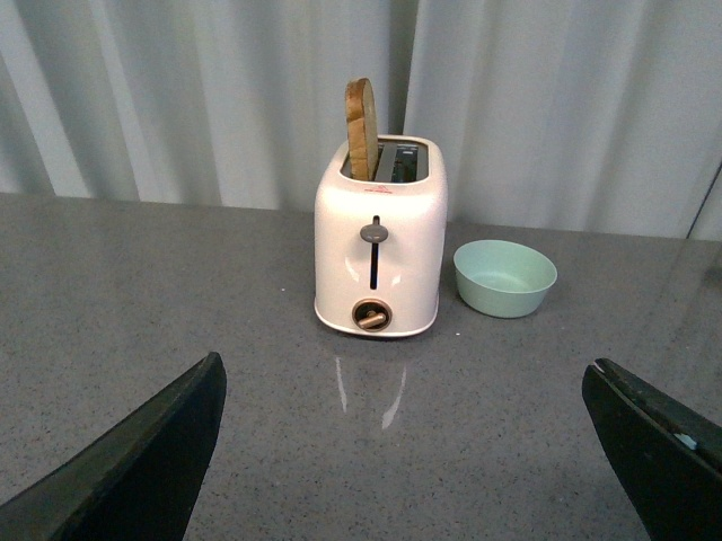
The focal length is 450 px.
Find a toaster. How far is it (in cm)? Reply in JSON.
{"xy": [379, 228], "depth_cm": 38.4}
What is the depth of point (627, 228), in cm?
72.5
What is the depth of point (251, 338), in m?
0.478
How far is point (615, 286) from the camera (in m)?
0.590
